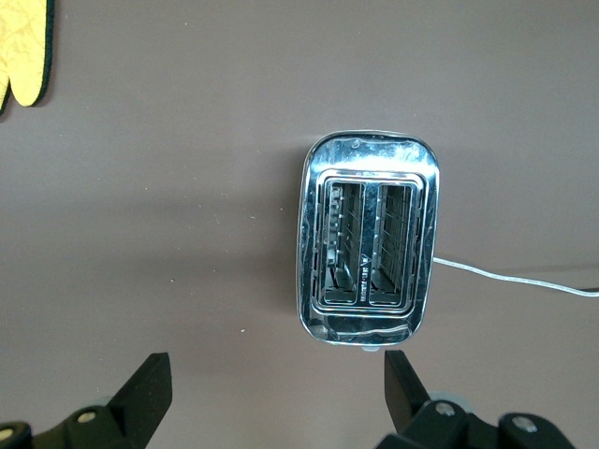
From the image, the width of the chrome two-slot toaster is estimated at 15.8 cm.
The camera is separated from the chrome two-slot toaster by 41.1 cm.
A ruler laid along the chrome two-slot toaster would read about 24.9 cm.
